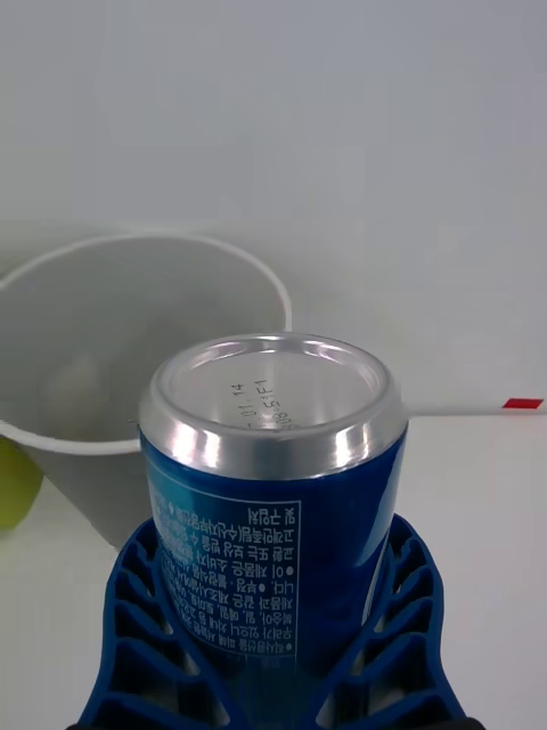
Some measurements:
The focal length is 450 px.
Estimate depth: point (490,657). In millimeters, please. A rough figure will do.
Answer:
approximately 357 millimeters
Measure the straight-line distance from point (378,6) to point (490,657). In millimeters, please. A rough figure will do.
Answer:
approximately 470 millimeters
camera to point (127,350) distance pls
In millimeters, please. A rough figure will do.
Answer:
approximately 412 millimeters
